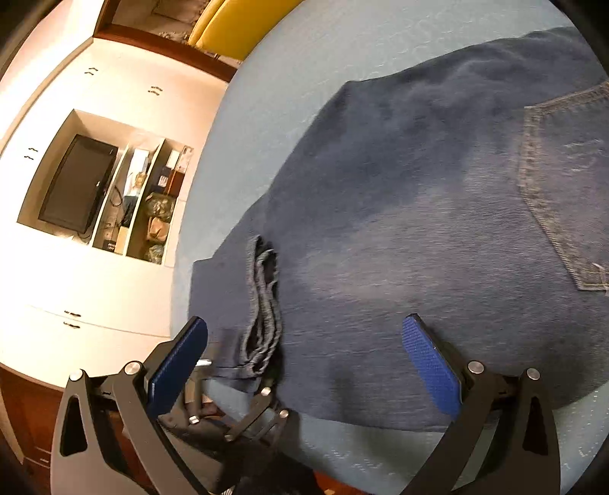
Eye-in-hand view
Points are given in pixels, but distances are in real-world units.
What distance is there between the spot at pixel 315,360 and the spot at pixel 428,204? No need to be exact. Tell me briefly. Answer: Estimated: 0.15 meters.
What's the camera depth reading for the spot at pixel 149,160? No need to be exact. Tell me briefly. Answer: That's 1.53 meters.
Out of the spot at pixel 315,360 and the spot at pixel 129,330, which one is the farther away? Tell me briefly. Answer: It would be the spot at pixel 129,330.
